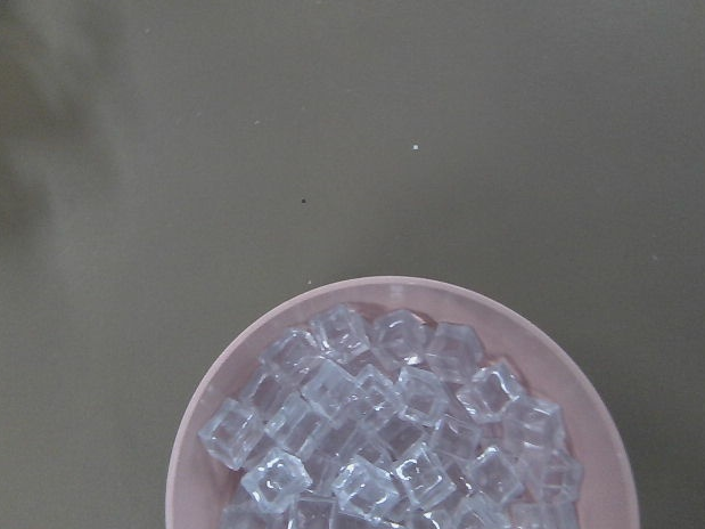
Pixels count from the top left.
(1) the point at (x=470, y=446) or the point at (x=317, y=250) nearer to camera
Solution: The point at (x=470, y=446).
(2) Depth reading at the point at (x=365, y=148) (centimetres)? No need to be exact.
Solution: Roughly 35cm from the viewpoint.
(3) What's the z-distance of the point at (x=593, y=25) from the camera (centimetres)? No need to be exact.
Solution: Roughly 34cm from the viewpoint.
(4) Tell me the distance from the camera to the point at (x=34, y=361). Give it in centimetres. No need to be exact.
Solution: The camera is 35cm from the point at (x=34, y=361).
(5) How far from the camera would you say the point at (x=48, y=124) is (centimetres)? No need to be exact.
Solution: Somewhere near 38cm.
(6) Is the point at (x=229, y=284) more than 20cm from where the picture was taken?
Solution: Yes.
